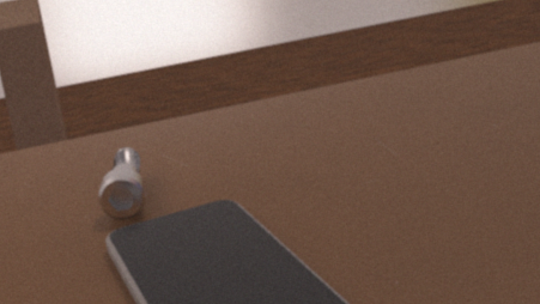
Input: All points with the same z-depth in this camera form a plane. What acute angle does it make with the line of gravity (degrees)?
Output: ~20 degrees
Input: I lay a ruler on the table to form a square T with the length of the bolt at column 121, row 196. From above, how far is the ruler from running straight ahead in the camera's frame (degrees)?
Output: ~83 degrees
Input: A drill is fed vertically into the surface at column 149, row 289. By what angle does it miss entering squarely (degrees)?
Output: ~0 degrees
